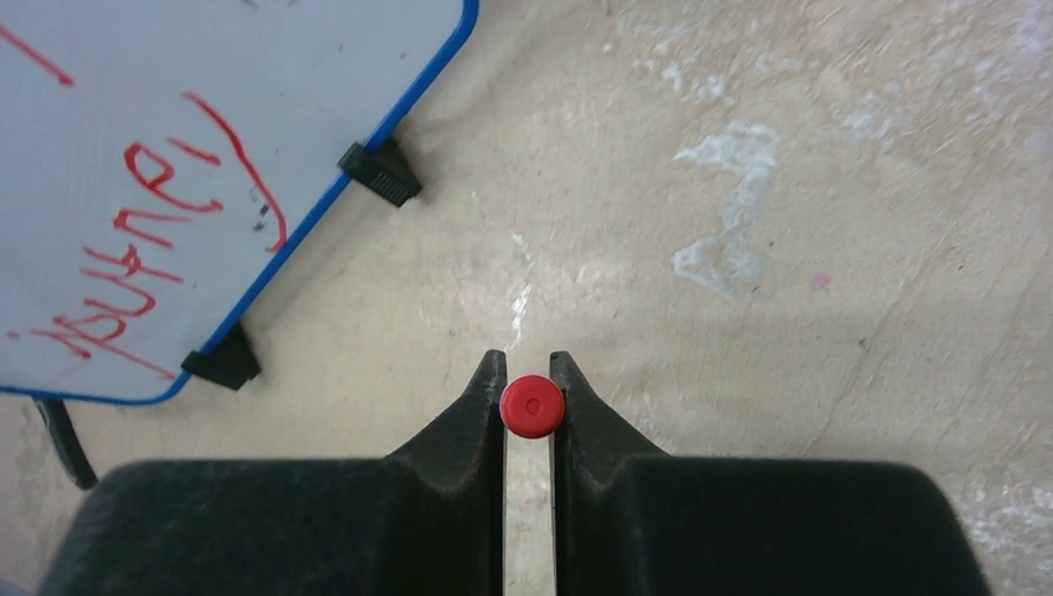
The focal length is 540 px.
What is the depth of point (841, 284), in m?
0.167
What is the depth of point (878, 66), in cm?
15.8
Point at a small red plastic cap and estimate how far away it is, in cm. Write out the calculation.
Location: (532, 397)
Endpoints: (499, 406), (564, 406)
Apparent size = 564 - 499 = 65 px
Real size ≈ 1.1 cm
Depth = focal length * real size / apparent size = 540 * 1.1 / 65 = 9.1 cm
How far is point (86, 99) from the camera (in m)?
0.176
